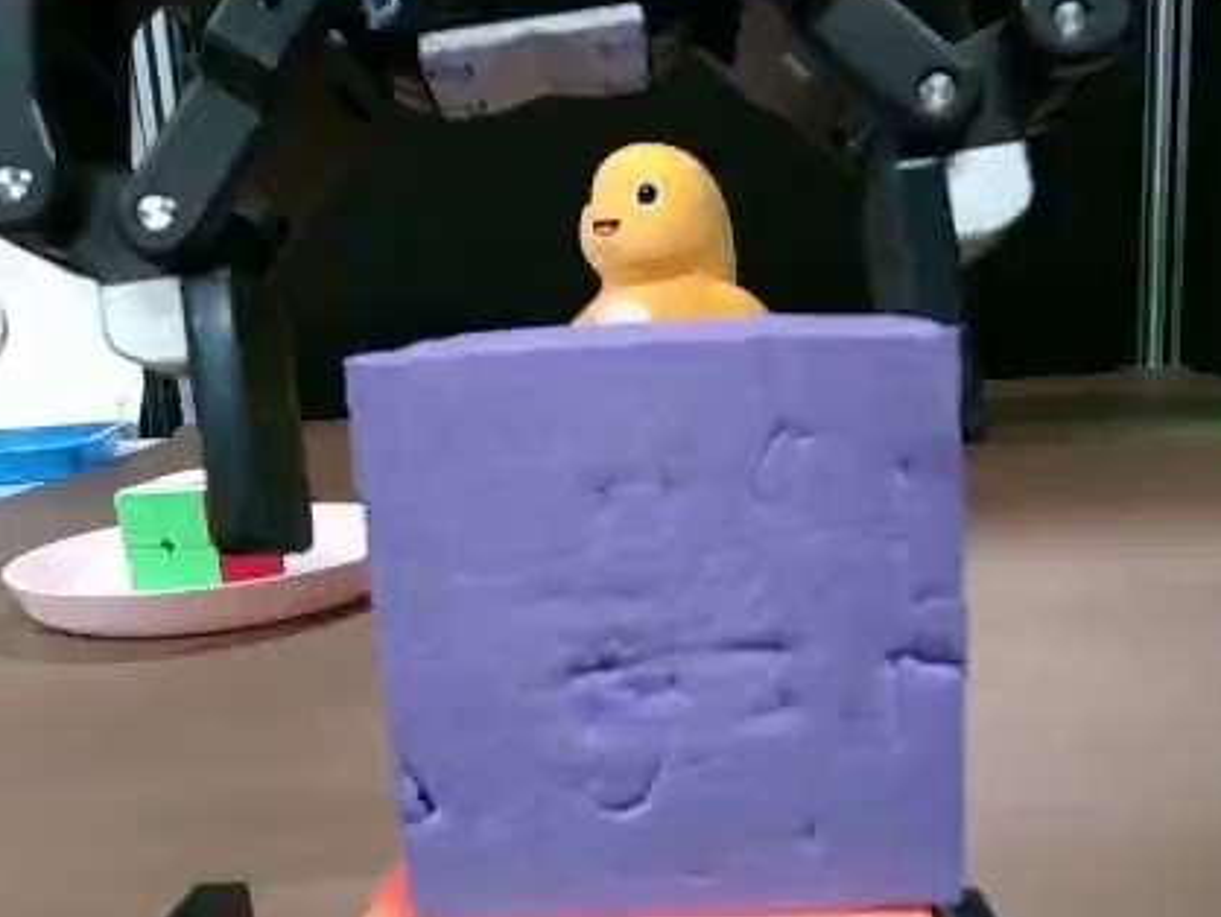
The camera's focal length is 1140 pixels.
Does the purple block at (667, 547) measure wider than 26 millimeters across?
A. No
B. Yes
B
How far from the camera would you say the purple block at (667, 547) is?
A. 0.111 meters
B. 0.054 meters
A
